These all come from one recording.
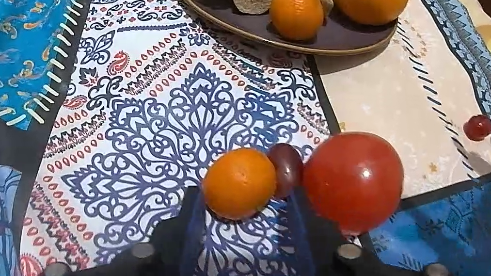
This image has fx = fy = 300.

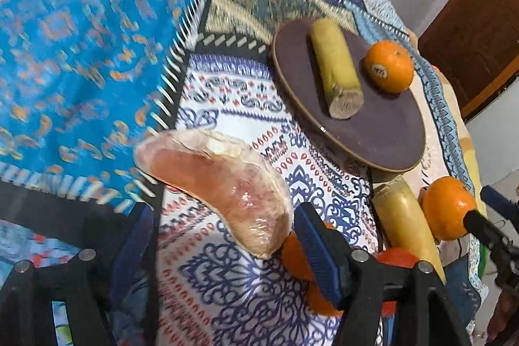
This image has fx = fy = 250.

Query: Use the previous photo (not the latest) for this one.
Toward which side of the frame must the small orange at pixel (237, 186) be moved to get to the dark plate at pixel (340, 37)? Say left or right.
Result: Right
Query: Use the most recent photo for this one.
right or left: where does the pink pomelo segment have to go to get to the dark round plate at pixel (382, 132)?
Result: Right
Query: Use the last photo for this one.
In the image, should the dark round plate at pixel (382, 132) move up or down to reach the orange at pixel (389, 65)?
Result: Up
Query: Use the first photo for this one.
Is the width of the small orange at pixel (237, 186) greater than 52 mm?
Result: No
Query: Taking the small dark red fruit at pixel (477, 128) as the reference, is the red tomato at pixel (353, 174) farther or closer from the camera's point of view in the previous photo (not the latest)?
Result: Closer
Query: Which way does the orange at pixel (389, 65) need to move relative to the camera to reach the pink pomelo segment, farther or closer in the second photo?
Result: Closer
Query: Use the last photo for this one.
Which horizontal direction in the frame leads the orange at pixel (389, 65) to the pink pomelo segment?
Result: Left
